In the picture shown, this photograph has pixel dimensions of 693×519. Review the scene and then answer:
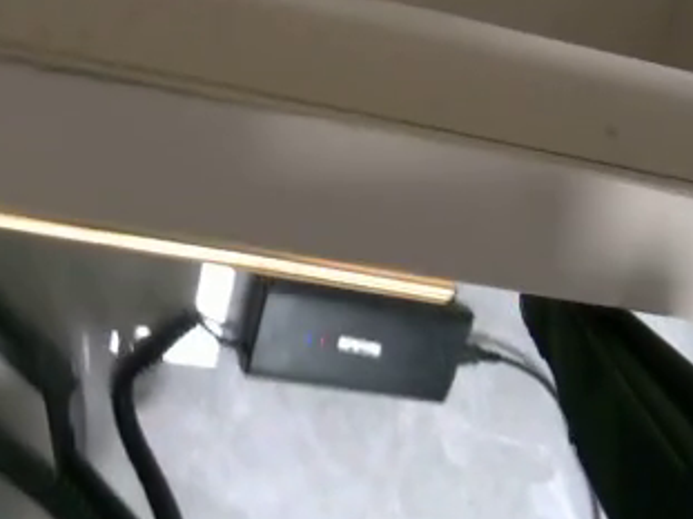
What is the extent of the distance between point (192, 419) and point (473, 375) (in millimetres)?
291

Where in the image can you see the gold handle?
[181, 250]

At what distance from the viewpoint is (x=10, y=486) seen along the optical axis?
0.423m

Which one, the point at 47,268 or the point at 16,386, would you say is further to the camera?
the point at 47,268

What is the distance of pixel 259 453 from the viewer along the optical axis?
2.439ft

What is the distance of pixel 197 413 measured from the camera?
706mm

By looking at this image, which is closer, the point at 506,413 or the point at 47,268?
the point at 47,268

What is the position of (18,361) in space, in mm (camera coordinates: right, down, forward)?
(-197, 62, 409)

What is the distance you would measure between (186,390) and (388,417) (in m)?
0.215

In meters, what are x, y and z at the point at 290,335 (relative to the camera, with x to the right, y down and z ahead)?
(-0.053, 0.071, 0.673)

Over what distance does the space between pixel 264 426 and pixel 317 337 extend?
0.407ft

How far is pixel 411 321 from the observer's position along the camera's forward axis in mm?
705

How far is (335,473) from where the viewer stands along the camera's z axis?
777 mm

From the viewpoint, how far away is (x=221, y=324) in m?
0.678

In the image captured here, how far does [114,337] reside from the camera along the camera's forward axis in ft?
2.158

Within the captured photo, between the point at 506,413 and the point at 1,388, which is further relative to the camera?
the point at 506,413

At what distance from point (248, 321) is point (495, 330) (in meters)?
0.252

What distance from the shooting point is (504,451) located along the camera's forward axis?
825 mm
